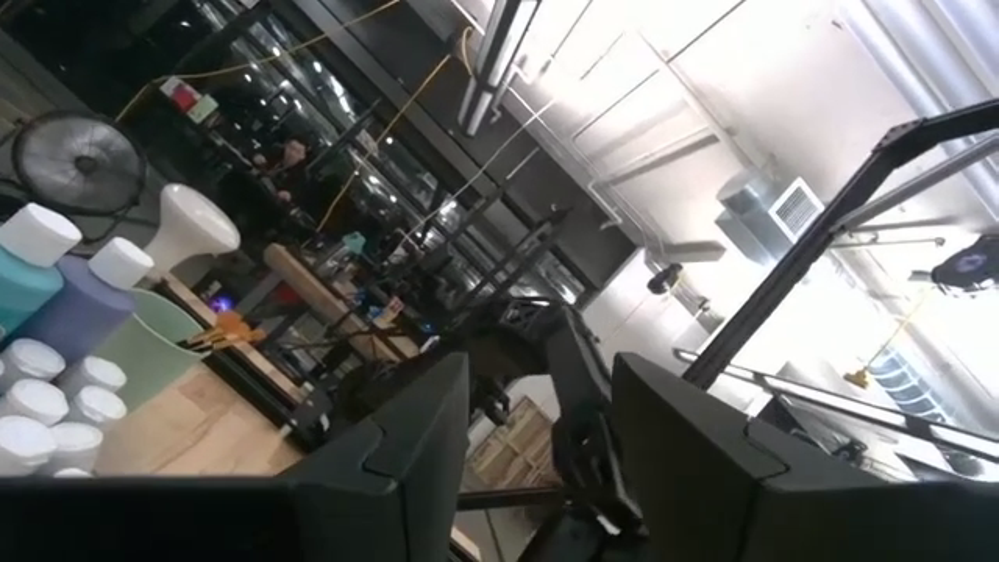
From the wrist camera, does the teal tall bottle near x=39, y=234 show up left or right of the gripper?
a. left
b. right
a.
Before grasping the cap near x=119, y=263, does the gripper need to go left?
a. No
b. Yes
b.
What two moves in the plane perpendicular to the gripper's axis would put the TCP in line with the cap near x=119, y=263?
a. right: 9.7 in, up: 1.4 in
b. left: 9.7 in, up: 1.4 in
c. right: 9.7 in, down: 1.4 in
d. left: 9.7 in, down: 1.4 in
d.
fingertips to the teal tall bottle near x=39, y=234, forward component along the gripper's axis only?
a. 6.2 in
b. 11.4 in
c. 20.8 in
a.
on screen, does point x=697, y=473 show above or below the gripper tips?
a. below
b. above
a.
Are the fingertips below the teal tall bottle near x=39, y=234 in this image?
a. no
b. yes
b.
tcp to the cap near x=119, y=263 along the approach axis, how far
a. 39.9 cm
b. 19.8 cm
b.
